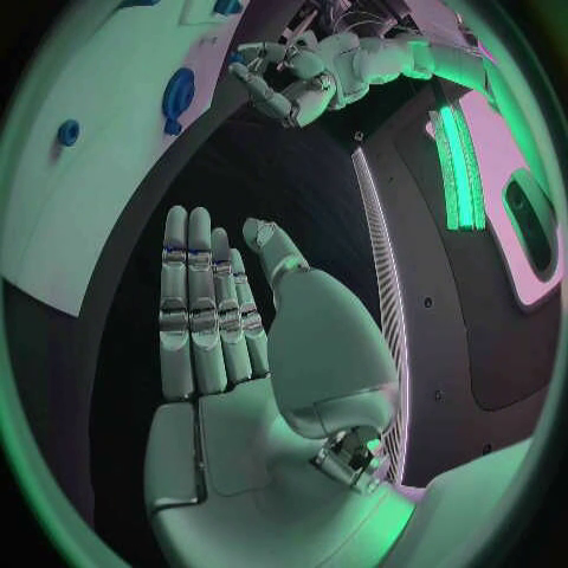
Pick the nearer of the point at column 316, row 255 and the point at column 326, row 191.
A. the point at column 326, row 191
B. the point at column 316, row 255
B.

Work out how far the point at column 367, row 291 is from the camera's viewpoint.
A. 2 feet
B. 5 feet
B.

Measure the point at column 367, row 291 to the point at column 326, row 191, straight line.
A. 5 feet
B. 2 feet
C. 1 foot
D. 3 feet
D.

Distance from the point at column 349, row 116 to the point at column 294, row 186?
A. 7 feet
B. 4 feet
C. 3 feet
A.

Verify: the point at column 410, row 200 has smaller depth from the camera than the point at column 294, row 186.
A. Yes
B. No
B.

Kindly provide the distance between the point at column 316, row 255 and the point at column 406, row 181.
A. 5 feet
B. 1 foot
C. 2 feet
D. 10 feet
A.

